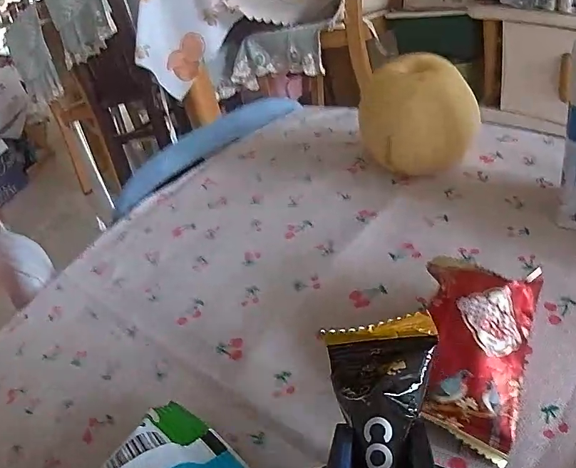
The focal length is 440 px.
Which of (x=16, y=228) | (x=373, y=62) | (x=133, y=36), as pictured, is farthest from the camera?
(x=16, y=228)

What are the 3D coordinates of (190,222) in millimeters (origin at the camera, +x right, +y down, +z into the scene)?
(-69, -10, 307)

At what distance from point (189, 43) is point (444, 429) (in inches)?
51.87

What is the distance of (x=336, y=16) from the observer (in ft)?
3.937

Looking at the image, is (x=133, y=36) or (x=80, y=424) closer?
(x=80, y=424)

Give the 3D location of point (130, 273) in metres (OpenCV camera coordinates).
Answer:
(-0.104, 0.021, 0.277)

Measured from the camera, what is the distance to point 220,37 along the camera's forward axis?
1.236 meters

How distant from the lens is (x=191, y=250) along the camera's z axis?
10.89 inches

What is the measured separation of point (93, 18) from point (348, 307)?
1294 millimetres

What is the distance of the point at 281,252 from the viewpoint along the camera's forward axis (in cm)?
24.5

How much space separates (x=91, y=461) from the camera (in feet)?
0.536

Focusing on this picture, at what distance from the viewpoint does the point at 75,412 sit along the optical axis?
7.48 inches

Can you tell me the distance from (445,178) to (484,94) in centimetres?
117.5

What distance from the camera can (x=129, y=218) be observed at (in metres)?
0.349

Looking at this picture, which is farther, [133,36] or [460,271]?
[133,36]

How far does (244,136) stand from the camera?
42.4 cm

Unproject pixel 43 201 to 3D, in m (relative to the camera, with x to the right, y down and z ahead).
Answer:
(-1.433, -0.258, 2.276)

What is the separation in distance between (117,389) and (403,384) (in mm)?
148

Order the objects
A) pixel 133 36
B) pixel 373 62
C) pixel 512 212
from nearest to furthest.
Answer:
pixel 512 212 < pixel 133 36 < pixel 373 62

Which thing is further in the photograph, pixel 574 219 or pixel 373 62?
pixel 373 62

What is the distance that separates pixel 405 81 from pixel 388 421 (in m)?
0.209

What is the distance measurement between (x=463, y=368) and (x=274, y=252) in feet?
0.454

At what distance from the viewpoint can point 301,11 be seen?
4.095 feet
